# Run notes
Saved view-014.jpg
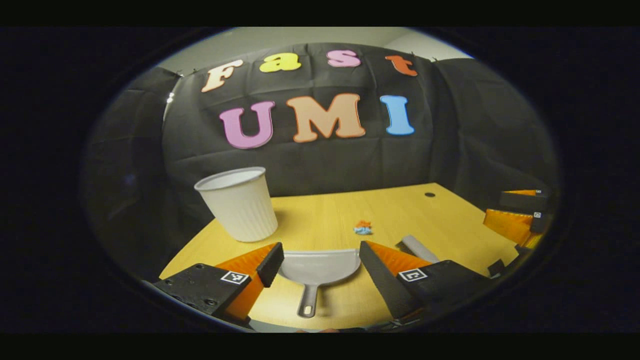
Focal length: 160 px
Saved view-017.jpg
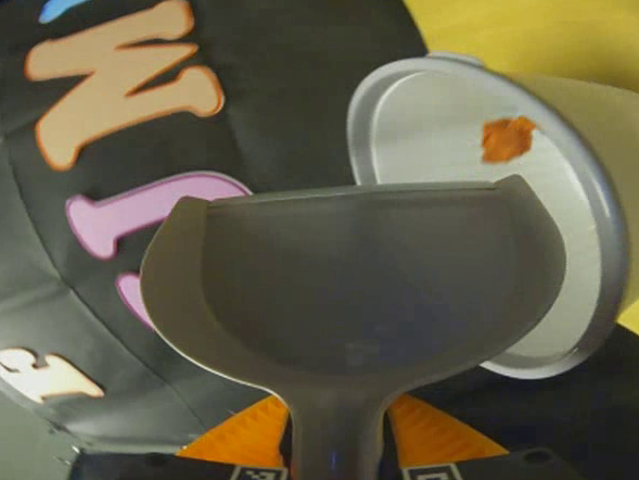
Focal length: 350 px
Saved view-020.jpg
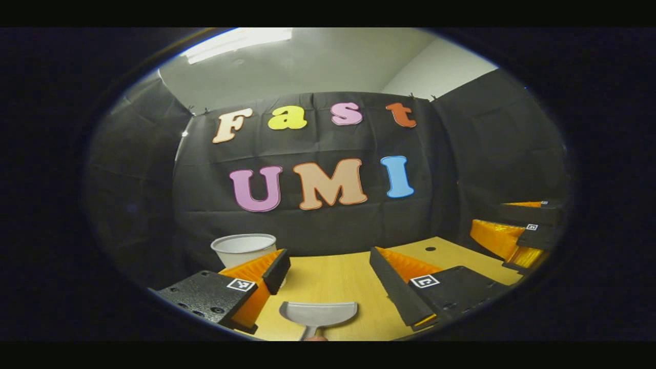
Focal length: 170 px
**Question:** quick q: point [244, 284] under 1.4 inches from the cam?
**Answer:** no

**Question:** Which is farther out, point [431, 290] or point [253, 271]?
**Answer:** point [253, 271]

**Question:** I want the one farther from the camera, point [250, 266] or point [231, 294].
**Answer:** point [250, 266]

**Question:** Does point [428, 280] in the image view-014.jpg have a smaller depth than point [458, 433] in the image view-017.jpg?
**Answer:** yes

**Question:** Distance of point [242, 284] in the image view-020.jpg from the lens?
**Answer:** 2.4 inches

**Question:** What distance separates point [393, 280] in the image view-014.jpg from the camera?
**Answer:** 2.6 inches

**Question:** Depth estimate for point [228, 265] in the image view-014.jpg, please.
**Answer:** 3.2 inches

